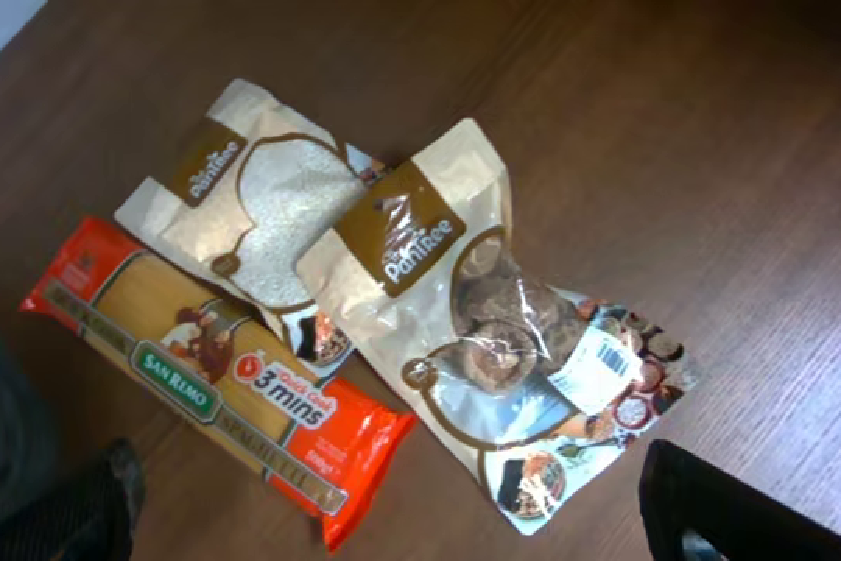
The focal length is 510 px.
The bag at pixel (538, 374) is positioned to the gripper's right.
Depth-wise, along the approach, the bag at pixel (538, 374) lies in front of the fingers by 19.4 centimetres.
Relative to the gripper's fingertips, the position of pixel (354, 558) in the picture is lower.
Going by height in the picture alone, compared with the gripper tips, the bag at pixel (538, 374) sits higher.
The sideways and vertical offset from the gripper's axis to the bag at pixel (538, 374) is 9.0 centimetres right and 11.6 centimetres down.
